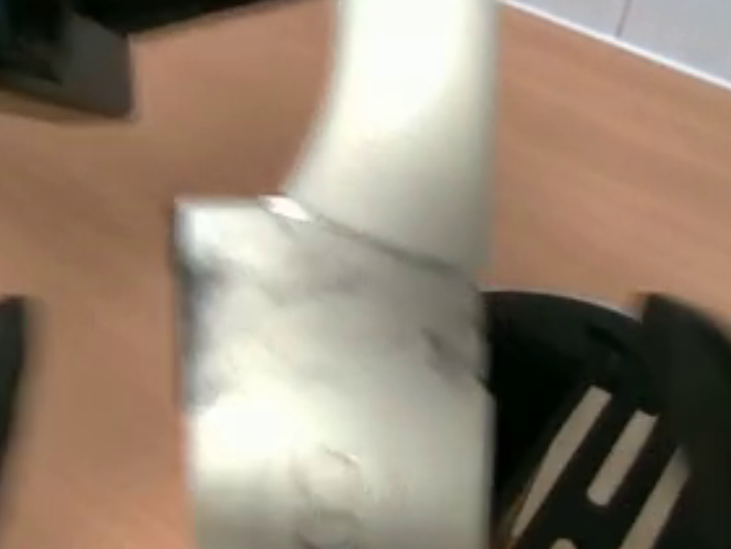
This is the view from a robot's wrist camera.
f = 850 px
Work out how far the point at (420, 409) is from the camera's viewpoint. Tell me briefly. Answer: Roughly 115 millimeters from the viewpoint.
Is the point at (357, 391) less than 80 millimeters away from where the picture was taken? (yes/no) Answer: No
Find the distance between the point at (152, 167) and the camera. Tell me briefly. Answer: Roughly 660 millimeters from the viewpoint.
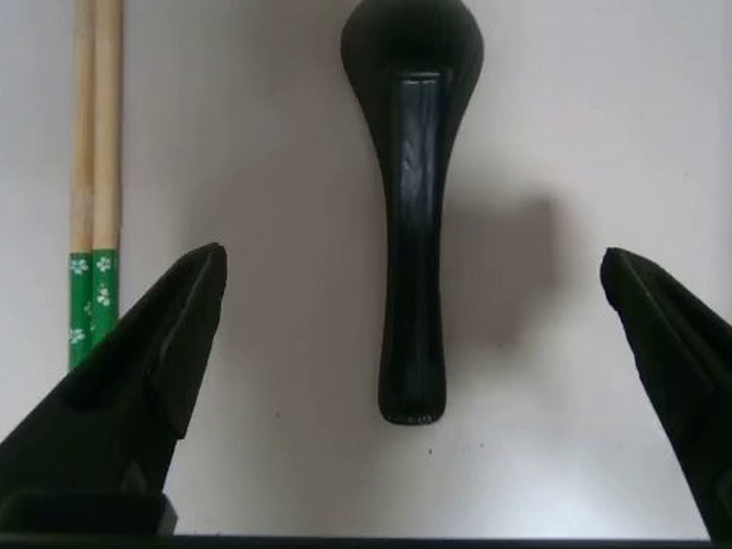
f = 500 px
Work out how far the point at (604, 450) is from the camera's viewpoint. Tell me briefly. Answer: Roughly 177 millimeters from the viewpoint.
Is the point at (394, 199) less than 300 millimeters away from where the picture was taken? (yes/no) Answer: Yes
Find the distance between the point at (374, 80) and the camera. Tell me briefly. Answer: Roughly 151 millimeters from the viewpoint.
